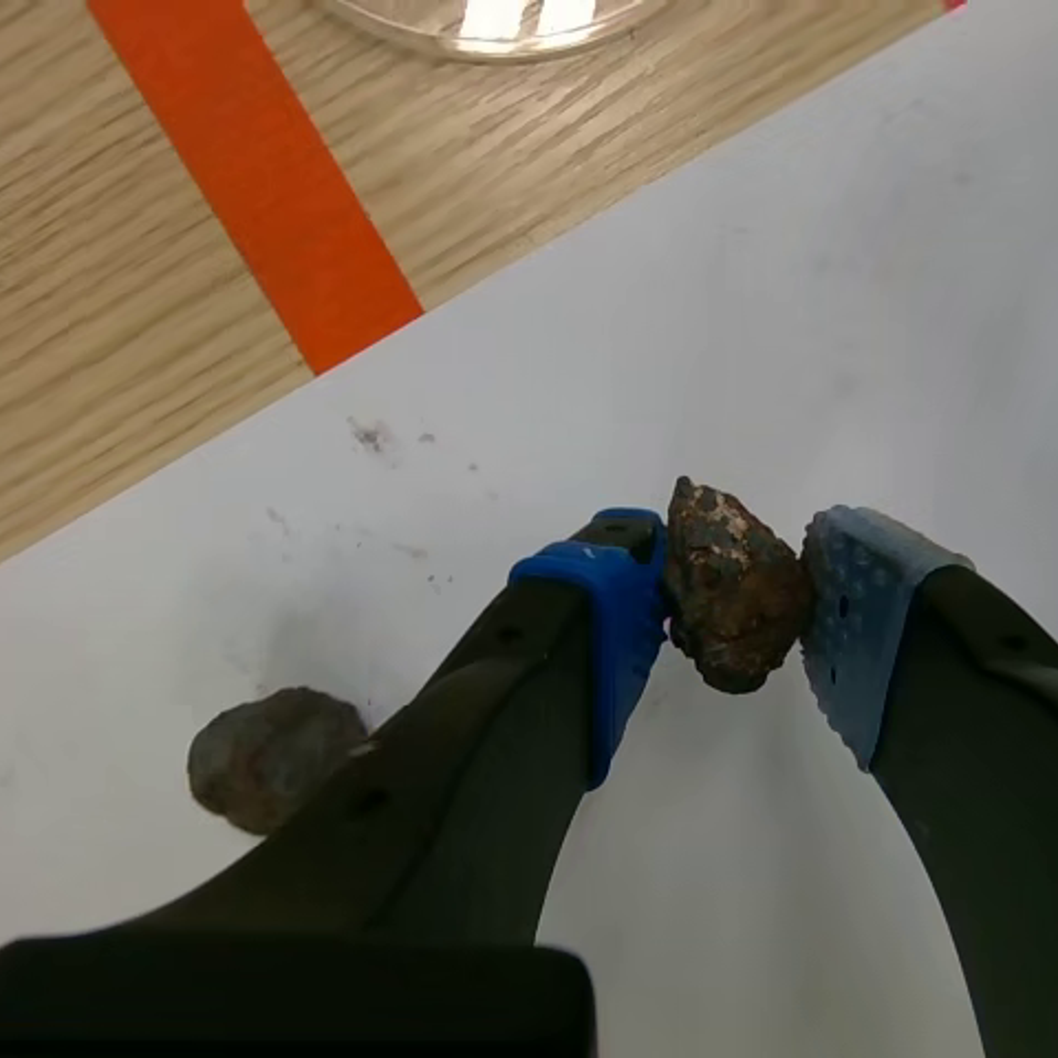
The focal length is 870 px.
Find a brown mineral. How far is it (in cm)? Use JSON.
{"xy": [735, 583], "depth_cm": 12.7}
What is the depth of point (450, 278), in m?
0.14
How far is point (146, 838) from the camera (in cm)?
14.3
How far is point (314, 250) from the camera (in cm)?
13.4
